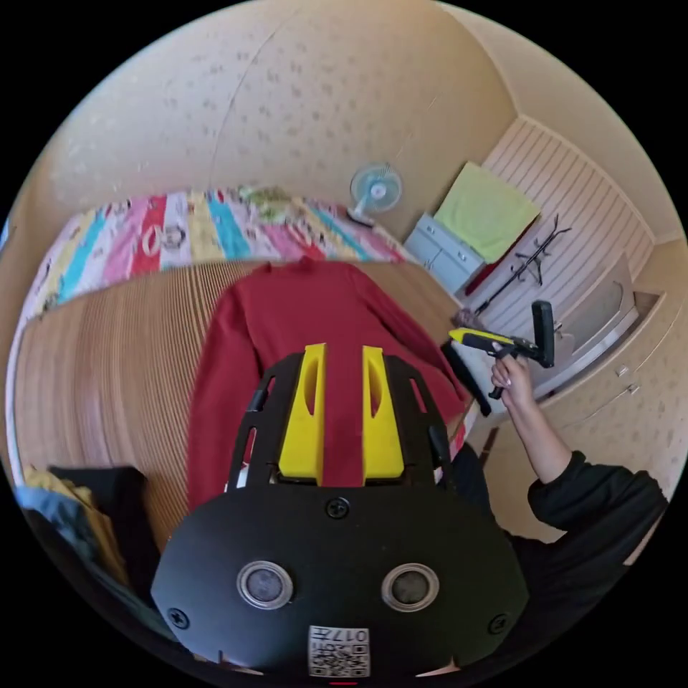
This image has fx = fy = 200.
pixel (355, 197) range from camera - 128.8 centimeters
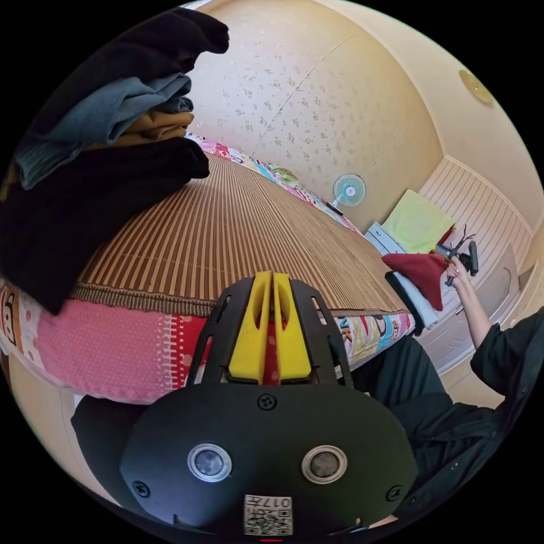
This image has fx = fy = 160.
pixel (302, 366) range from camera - 6.3 centimeters
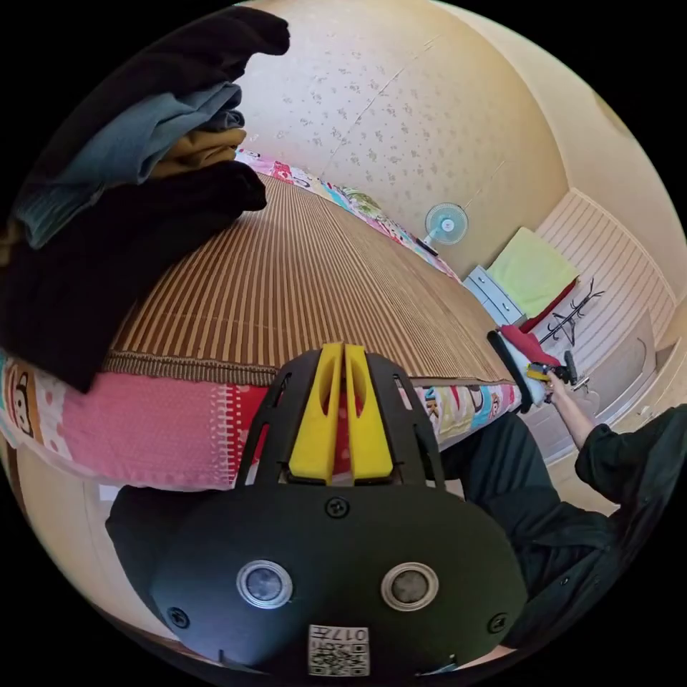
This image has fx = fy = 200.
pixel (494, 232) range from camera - 187.5 centimeters
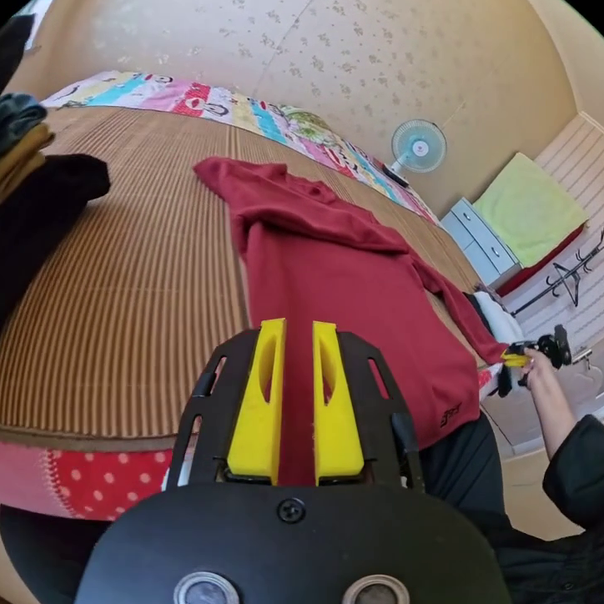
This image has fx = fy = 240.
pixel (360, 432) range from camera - 6.7 centimeters
